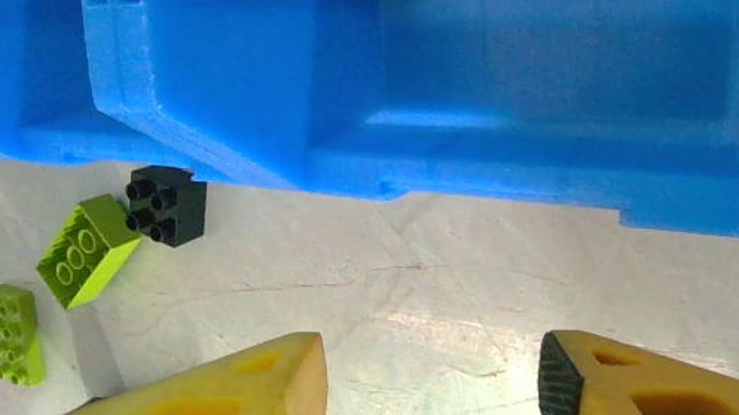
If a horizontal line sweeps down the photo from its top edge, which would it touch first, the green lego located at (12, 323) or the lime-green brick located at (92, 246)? The lime-green brick.
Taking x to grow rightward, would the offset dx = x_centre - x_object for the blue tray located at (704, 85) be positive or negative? Negative.
